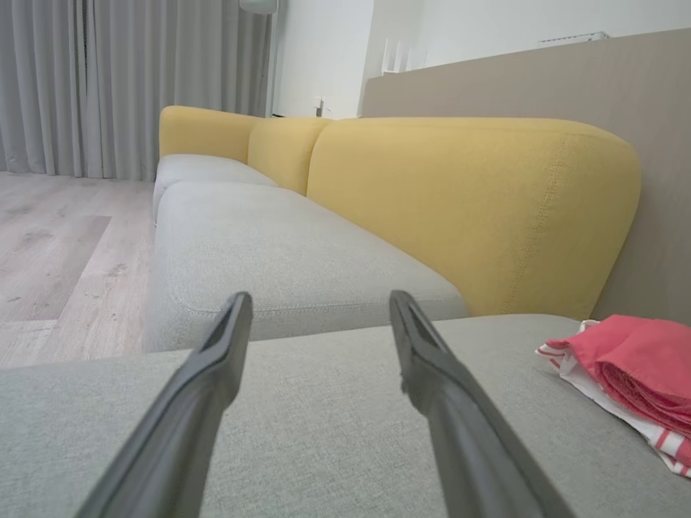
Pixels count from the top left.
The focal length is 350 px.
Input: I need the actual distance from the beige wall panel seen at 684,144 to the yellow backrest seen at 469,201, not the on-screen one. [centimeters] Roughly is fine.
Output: It's about 41cm.
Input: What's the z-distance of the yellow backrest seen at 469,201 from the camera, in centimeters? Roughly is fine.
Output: I'd estimate 76cm.
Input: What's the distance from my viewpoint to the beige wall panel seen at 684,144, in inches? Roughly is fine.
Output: I'd estimate 27in.
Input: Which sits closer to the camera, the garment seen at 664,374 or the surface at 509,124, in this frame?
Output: The garment seen at 664,374 is nearer.
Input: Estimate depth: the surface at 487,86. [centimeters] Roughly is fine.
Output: Looks like 112cm.
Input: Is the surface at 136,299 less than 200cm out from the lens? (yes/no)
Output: Yes.
